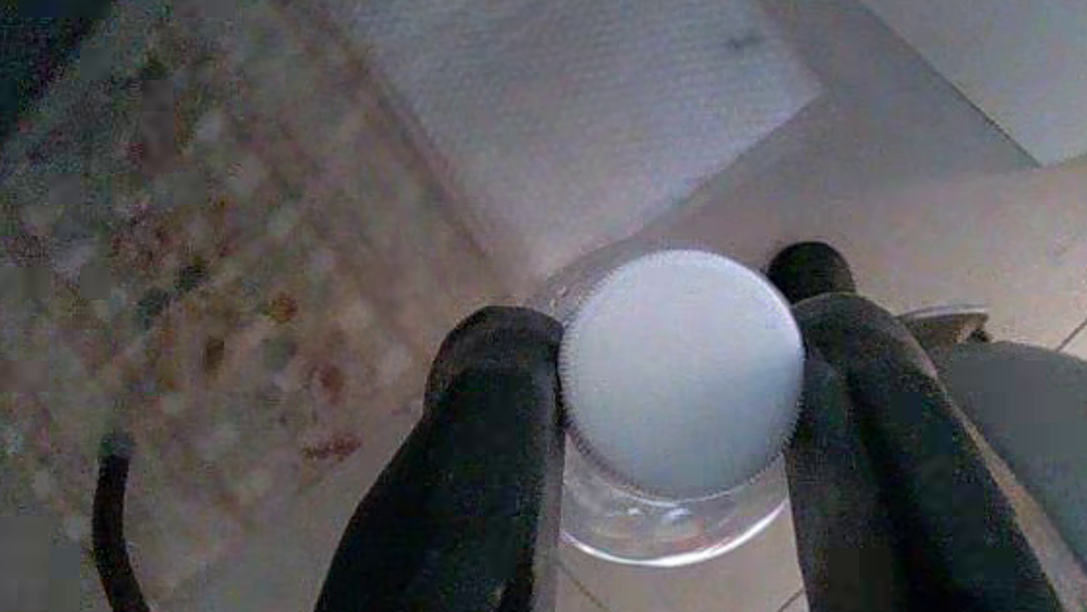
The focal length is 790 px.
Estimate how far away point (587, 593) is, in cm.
64.5
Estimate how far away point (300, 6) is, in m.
0.651
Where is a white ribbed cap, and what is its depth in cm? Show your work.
Location: (680, 347)
Edge pixels: (682, 252), (682, 497)
Span in pixels = 497 - 252 = 245 px
Physical span ~ 2.7 cm
Depth = focal length * physical span / span in pixels = 790 * 2.7 / 245 = 8.7 cm
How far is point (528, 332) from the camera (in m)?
0.090
